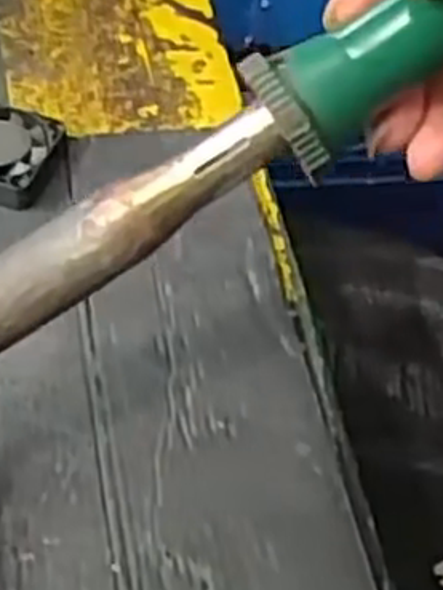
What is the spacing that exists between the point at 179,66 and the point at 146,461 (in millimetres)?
178

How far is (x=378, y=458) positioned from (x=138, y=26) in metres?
0.197

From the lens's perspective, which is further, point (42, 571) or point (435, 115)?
point (42, 571)

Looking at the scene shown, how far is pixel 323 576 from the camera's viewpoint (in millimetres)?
296

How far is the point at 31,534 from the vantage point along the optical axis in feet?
0.974

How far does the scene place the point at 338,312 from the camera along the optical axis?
0.425 metres

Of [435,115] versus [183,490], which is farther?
[183,490]

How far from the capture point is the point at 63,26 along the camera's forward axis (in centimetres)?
43.9

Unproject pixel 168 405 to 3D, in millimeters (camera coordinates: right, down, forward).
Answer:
(-16, 33, 329)

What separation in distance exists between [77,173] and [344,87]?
15.8 centimetres

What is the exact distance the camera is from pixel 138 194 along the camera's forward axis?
25.0 cm

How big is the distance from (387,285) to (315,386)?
10.8 centimetres

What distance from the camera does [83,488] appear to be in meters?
0.307

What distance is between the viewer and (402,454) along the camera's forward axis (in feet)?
1.339

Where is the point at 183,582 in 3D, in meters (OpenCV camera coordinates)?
(-0.011, 0.076, 0.293)

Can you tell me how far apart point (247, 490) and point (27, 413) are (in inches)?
2.67

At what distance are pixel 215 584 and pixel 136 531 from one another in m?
0.025

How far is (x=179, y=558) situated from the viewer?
11.69 inches

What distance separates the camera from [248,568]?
11.66 inches

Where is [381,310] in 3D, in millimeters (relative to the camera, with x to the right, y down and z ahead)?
(62, 6, 427)
